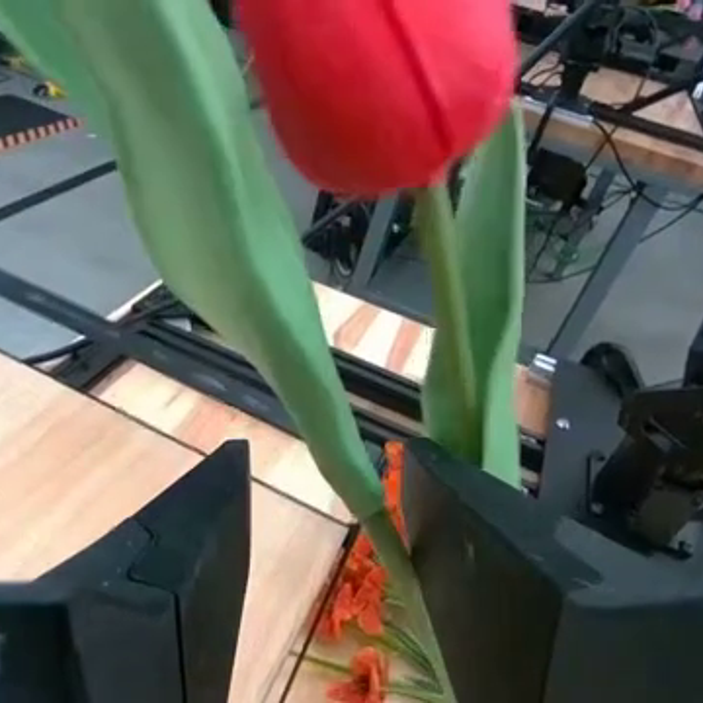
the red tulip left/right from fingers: Right by 0.001 metres.
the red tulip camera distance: 0.064 metres.
